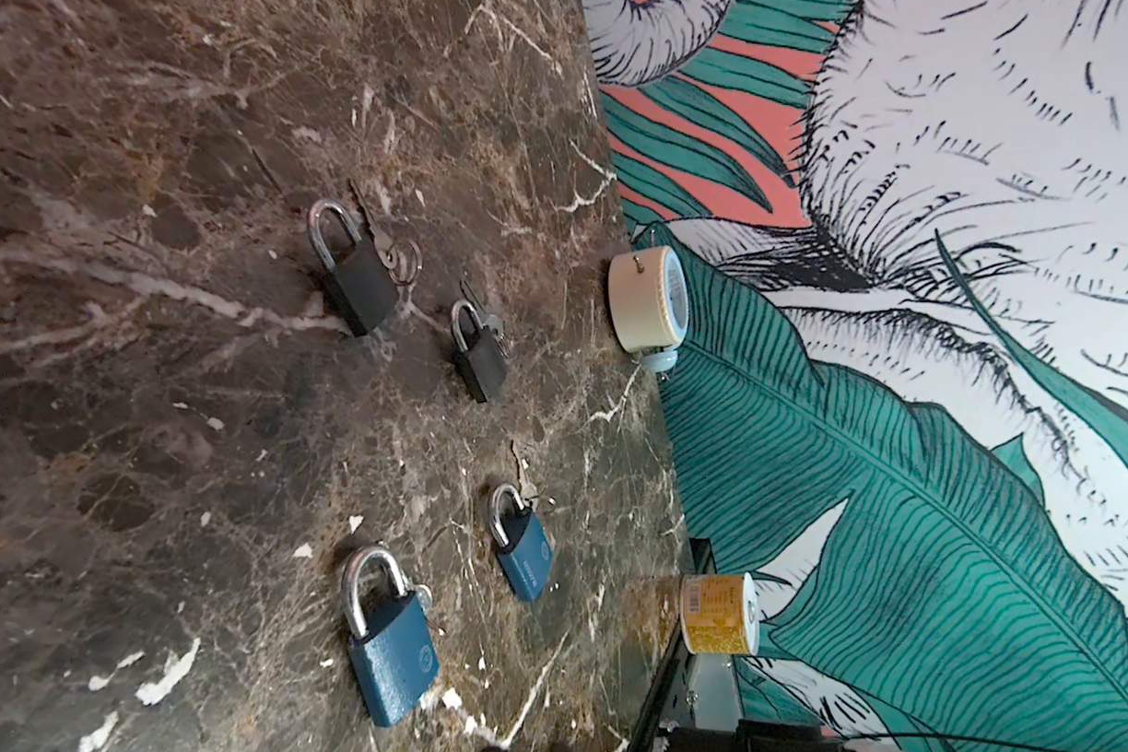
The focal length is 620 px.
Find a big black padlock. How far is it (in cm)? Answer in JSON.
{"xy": [358, 278], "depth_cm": 25.8}
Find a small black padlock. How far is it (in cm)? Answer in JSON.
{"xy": [480, 359], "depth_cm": 33.4}
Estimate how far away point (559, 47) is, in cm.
52.9
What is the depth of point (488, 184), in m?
0.389
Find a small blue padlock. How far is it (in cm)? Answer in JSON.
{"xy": [523, 547], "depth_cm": 34.5}
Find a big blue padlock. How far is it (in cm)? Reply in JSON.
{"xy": [394, 659], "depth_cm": 24.4}
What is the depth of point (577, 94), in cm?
55.5
